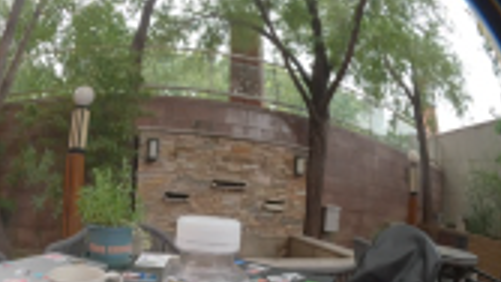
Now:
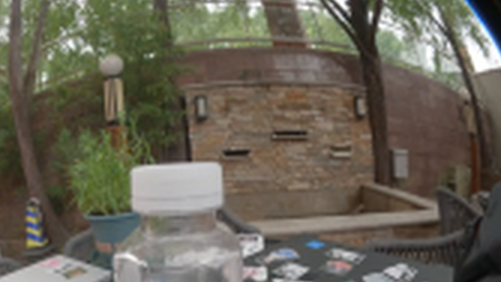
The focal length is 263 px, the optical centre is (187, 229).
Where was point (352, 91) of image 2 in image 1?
[294, 151]
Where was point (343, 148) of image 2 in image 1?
[276, 201]
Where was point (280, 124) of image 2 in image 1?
[221, 174]
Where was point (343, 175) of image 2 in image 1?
[273, 225]
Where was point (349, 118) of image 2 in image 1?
[287, 175]
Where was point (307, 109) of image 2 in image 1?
[249, 163]
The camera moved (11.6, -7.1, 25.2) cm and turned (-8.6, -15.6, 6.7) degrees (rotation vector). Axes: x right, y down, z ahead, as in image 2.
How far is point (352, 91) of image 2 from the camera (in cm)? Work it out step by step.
Match in image 1: (294, 151)
Lens distortion: too large to triangulate
Depth: about 270.3 cm
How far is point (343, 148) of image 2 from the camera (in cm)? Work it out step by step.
Match in image 1: (276, 201)
Lens distortion: too large to triangulate
Depth: about 296.8 cm
